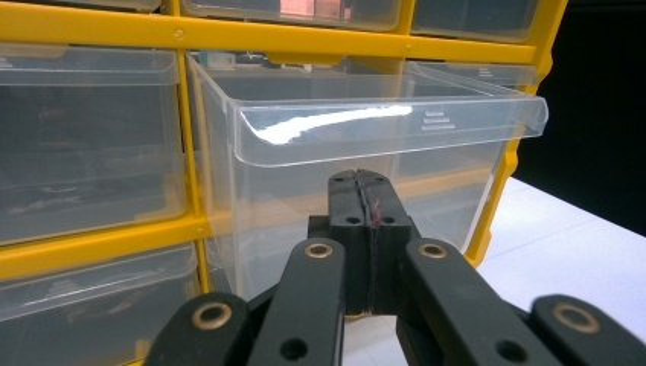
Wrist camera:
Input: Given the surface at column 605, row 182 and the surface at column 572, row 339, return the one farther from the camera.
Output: surface at column 605, row 182
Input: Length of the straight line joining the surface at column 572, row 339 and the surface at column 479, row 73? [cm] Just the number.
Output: 20.1
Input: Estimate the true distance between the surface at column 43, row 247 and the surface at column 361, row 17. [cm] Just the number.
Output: 18.8
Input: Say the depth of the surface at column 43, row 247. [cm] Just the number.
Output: 14.6
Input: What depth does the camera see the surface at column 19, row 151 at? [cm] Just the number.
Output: 13.2
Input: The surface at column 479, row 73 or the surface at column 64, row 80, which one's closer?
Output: surface at column 64, row 80
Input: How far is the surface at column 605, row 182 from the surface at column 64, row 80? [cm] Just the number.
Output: 119.0
